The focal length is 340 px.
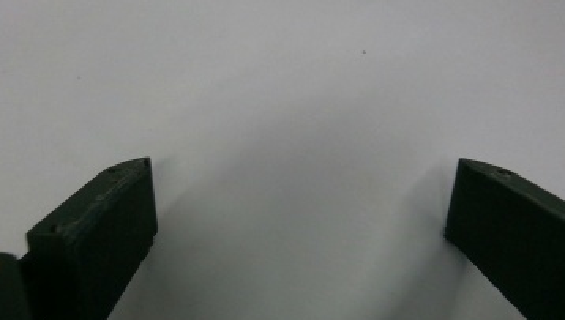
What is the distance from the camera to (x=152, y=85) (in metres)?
0.11

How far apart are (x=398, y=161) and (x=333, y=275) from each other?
3.8 centimetres

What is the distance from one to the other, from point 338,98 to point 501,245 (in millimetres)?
59

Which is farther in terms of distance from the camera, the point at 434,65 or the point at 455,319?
the point at 434,65

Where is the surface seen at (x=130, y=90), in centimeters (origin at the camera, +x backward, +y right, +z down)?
(-10.9, -5.0, -2.3)

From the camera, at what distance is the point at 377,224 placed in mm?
94

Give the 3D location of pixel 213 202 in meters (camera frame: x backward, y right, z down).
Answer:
(-0.095, -0.019, 0.012)

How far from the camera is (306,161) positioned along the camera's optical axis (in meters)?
0.10

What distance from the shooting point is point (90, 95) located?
10.8 centimetres

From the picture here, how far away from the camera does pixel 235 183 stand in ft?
0.32

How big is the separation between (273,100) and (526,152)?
0.255 ft

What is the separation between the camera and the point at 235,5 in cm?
12.7

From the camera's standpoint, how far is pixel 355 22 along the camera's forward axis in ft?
0.41

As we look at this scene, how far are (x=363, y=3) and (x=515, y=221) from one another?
0.09 m

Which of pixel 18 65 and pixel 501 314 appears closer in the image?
pixel 501 314

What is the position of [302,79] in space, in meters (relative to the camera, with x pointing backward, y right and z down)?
(-0.113, 0.006, -0.027)

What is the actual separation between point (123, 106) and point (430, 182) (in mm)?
95

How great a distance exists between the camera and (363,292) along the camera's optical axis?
0.287 ft

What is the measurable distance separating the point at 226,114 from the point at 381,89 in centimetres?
5.1

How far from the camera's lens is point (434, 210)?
0.10 metres
